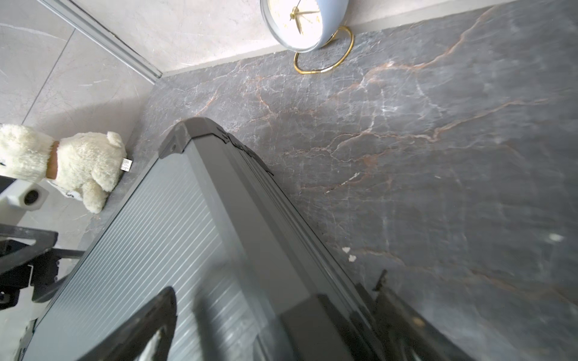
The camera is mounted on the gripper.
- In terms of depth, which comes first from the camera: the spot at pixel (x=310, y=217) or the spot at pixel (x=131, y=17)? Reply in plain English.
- Looks like the spot at pixel (x=310, y=217).
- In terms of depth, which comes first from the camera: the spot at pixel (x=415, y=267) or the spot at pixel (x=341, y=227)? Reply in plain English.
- Looks like the spot at pixel (x=415, y=267).
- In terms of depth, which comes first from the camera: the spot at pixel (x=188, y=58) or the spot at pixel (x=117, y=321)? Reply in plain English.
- Looks like the spot at pixel (x=117, y=321).
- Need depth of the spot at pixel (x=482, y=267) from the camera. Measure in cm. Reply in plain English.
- It's 12.2 cm away.
